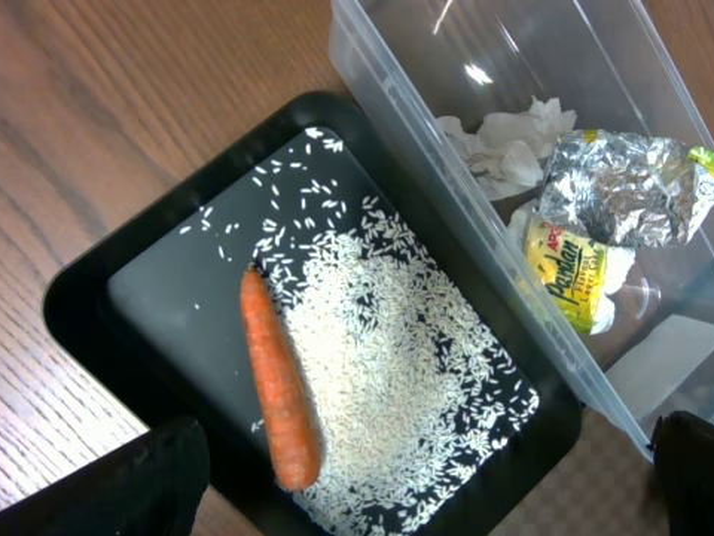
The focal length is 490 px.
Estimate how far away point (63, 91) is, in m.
0.255
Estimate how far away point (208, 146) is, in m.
0.277
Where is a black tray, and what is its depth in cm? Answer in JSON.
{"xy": [94, 304], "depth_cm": 26.2}
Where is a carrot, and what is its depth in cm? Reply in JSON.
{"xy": [283, 399], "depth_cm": 27.2}
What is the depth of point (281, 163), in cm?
28.6
